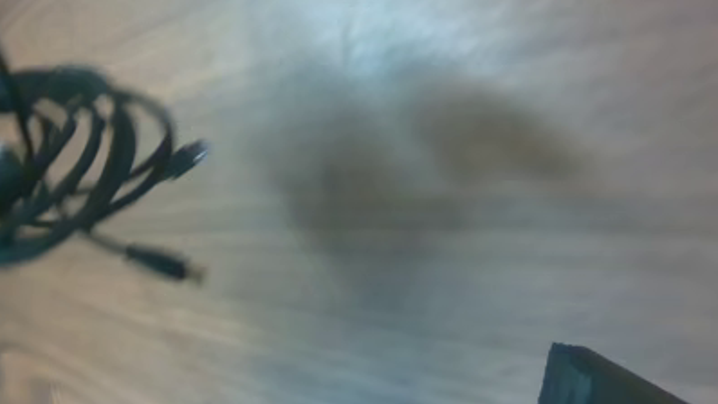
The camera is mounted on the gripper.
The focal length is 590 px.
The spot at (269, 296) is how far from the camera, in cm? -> ~31.9 cm
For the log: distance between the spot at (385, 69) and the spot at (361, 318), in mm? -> ~115 mm
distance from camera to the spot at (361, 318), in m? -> ~0.281 m
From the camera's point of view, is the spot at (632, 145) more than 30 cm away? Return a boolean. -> false
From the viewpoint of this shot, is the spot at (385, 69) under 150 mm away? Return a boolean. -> false
